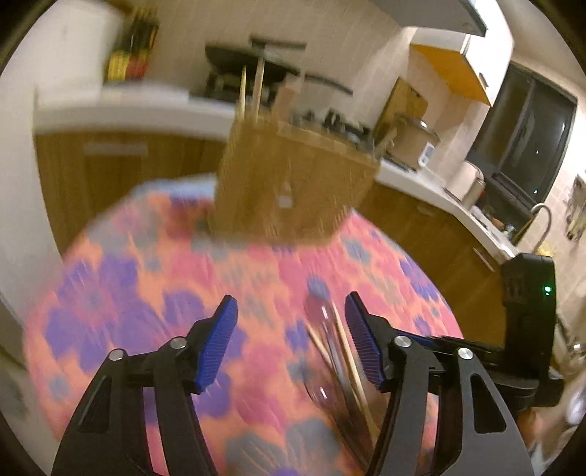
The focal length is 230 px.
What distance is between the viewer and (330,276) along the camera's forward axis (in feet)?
0.952

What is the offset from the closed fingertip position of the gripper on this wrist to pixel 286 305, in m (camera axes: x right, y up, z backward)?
(-0.006, -0.031, -0.098)

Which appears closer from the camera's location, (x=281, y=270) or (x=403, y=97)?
(x=281, y=270)

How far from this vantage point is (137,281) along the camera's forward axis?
0.171 metres

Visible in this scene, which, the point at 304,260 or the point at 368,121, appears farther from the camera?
the point at 368,121

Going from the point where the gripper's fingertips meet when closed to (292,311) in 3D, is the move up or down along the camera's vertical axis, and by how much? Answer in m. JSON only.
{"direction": "down", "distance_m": 0.036}

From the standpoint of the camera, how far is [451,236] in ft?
2.904

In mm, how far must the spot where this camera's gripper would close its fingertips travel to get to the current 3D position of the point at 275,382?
89

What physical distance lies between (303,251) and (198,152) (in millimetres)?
273

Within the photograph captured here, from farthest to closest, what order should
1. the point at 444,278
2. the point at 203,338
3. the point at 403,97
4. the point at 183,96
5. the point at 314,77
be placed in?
the point at 403,97, the point at 444,278, the point at 314,77, the point at 183,96, the point at 203,338

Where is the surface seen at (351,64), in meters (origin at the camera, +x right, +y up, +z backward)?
(0.280, 0.853, -0.804)

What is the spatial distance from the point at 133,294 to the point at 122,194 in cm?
32.7

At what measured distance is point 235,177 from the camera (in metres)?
0.211

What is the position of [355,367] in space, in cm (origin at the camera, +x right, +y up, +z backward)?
(6.2, -12.5, -19.4)

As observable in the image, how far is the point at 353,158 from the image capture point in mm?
233

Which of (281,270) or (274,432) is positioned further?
(281,270)

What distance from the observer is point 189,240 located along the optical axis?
0.238 meters

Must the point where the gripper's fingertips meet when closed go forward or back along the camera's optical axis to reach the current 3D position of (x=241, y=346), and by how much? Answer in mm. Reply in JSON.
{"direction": "forward", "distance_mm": 45}

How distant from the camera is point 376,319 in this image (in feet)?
0.308

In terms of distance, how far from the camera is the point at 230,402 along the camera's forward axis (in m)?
0.134

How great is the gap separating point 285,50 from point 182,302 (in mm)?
1005

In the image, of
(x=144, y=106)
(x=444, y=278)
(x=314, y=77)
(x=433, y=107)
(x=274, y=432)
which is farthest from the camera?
(x=433, y=107)

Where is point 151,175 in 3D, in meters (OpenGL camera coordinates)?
(-0.278, 0.133, -0.365)

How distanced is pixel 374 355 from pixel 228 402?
12.5 cm

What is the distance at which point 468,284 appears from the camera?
782mm

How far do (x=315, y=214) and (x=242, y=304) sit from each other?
0.143 metres

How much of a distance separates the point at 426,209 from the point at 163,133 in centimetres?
89.4
